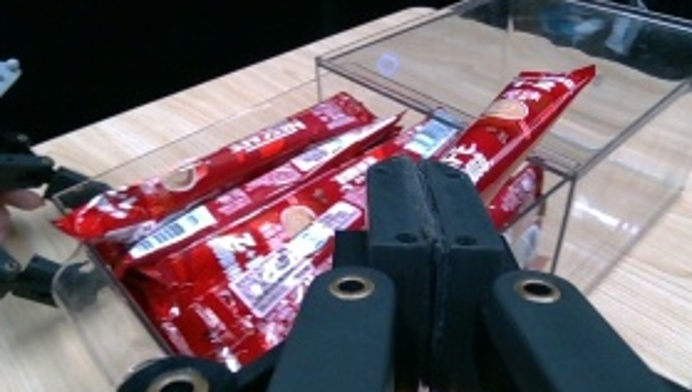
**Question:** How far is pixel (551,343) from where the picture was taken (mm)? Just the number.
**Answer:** 62

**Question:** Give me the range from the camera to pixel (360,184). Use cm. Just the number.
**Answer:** 21.4

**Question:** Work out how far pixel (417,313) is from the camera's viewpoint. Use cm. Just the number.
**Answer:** 8.2

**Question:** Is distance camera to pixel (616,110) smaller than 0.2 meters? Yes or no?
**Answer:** no

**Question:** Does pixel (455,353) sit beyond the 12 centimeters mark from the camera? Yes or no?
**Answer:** no

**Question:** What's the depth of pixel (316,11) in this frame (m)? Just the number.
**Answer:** 1.215

